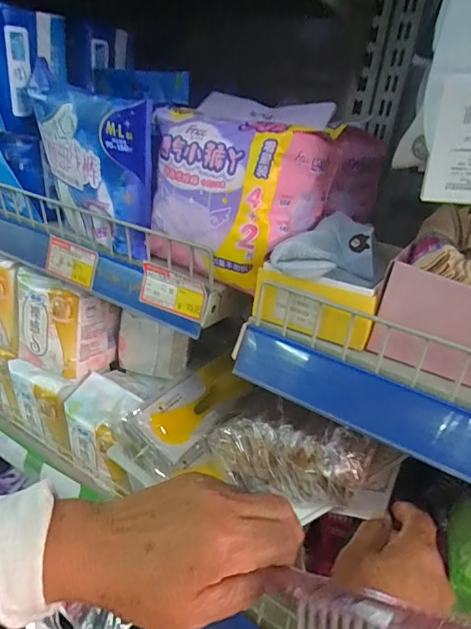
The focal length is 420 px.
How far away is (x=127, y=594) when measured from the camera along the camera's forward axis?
0.231 m

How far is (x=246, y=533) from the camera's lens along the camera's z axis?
0.785 ft

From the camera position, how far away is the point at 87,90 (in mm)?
377

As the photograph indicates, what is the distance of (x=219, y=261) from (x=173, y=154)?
3.77 inches

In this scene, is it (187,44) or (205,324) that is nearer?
(205,324)

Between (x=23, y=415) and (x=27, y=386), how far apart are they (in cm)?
7.1

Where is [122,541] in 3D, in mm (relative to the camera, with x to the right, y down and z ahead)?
(-65, 130, 242)

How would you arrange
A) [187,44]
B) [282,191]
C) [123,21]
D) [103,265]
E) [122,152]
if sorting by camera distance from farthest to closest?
[187,44] > [123,21] > [103,265] > [122,152] > [282,191]

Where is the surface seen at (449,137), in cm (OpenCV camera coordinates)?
(14.2, -11.7, 28.0)

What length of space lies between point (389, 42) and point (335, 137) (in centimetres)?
15.2

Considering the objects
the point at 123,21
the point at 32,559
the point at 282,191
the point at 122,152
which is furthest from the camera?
the point at 123,21

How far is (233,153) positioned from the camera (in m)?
0.318

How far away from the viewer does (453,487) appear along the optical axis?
41.1 cm

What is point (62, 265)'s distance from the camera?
0.450 m

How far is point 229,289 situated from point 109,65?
30.0 centimetres

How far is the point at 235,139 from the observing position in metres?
0.323

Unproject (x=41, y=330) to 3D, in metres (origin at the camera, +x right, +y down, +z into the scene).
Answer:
(-0.226, 0.019, 0.491)

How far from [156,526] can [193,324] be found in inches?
6.70

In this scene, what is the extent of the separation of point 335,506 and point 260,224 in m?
0.261

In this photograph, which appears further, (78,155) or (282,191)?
(78,155)

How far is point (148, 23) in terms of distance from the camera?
0.499m

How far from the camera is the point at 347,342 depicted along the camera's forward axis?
30.8 centimetres

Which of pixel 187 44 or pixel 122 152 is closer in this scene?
pixel 122 152
